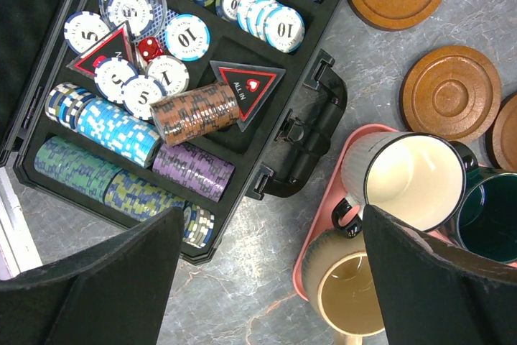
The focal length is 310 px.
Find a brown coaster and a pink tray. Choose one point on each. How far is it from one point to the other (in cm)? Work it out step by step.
Brown coaster: at (451, 86), depth ≈ 34.0 cm
Pink tray: at (334, 193), depth ≈ 35.4 cm
Gap across the image ≈ 17.3 cm
Depth gap = 35.4 − 34.0 = 1.4 cm
Straight-line distance = √(gap across the image² + depth gap²) = √(17.3² + 1.4²) = 17.4 cm
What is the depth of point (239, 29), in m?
0.281
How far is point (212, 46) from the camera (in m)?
0.281
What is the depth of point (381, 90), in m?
0.345
